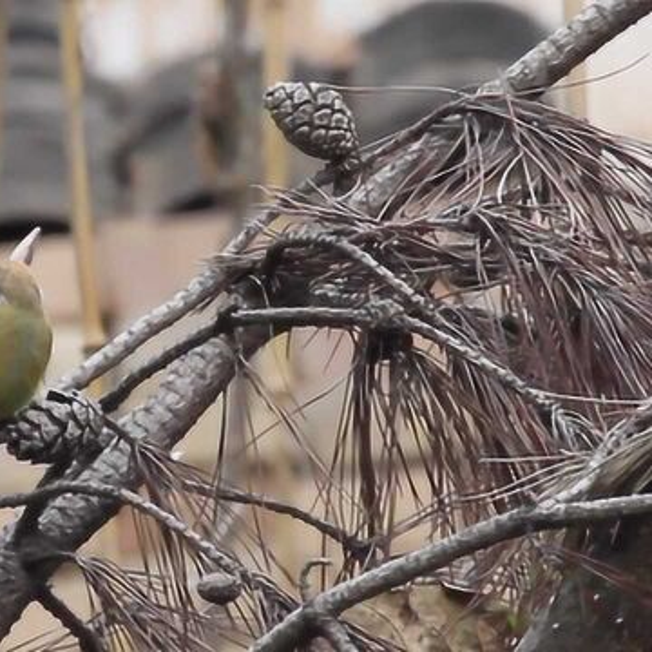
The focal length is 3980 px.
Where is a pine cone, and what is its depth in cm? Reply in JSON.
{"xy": [58, 430], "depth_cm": 152.0}
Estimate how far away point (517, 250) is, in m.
1.613
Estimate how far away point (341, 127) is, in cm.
165.4
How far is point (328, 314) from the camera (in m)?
1.579
